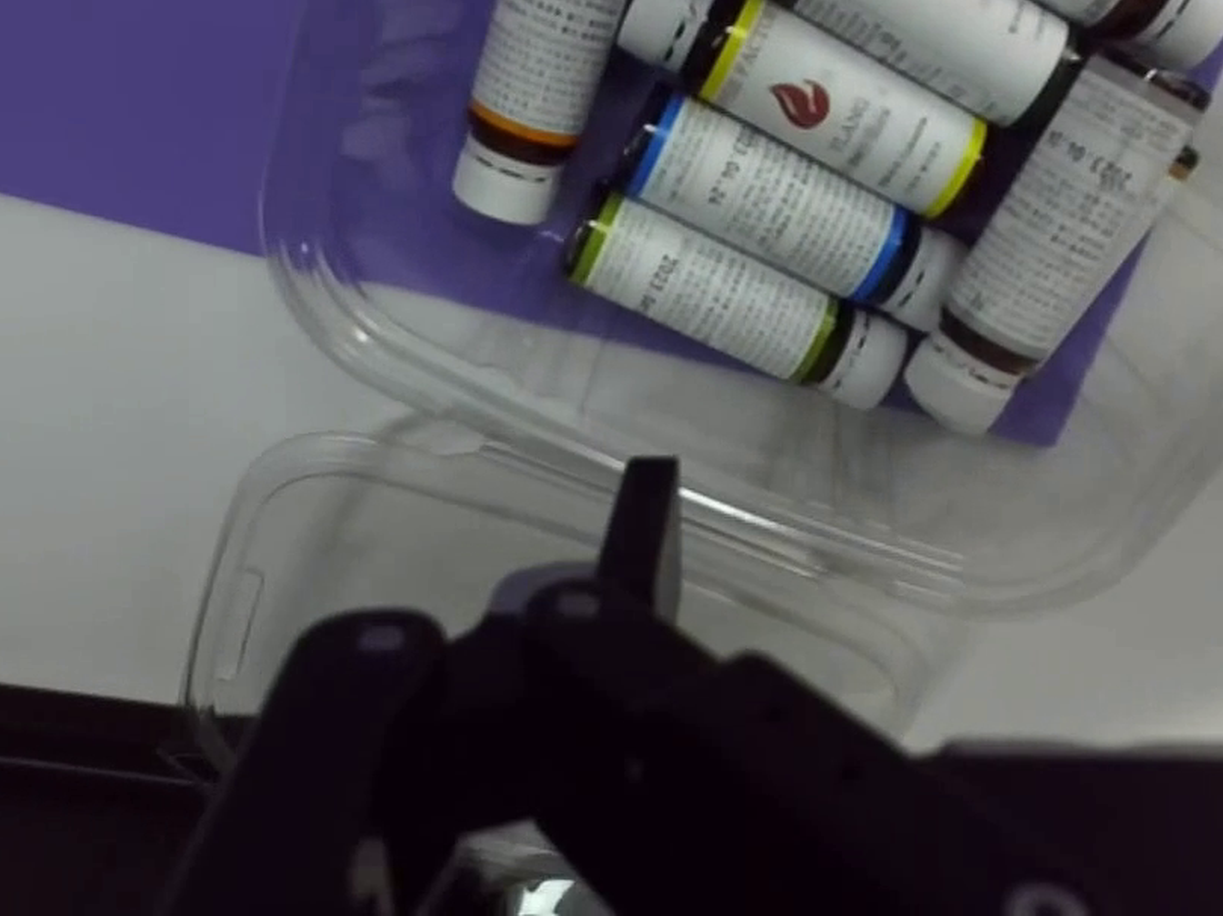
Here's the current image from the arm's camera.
Lengthwise, the small white-labelled bottle seen at (658, 268) comes in at around 7.6 cm.
The camera depth at the small white-labelled bottle seen at (658, 268) is 23.2 cm.
For the small white-labelled bottle seen at (658, 268), the width is 2.1 cm.
